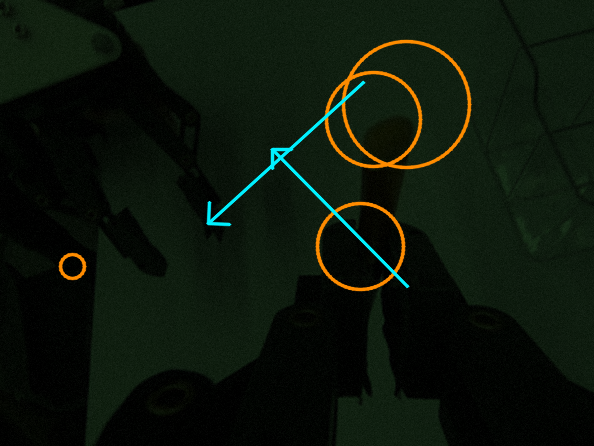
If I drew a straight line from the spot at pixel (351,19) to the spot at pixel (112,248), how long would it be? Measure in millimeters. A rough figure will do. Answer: 273
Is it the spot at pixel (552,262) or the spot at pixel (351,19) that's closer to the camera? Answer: spot at pixel (552,262)
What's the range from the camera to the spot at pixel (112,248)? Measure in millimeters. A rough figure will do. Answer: 313
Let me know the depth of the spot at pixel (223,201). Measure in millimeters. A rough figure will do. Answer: 307
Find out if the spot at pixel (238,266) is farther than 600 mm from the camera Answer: No
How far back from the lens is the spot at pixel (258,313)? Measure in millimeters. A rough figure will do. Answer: 268
